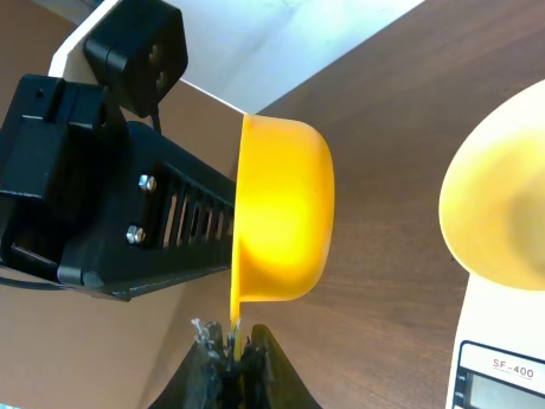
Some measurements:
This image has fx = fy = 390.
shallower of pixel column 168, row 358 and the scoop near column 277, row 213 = The scoop near column 277, row 213.
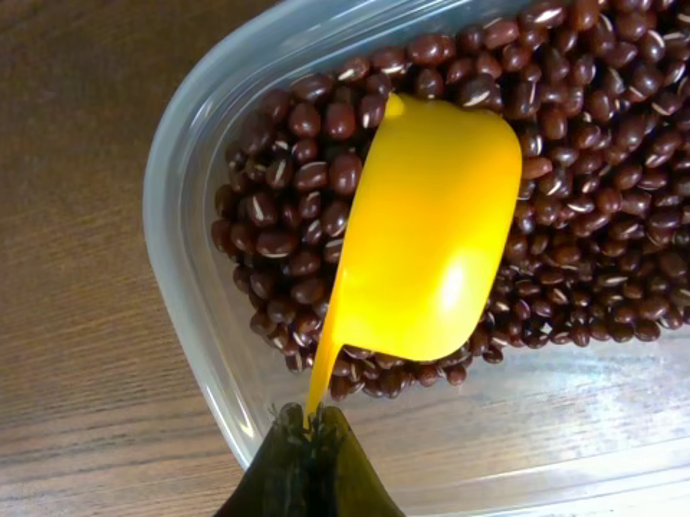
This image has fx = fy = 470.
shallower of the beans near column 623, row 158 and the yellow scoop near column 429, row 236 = The yellow scoop.
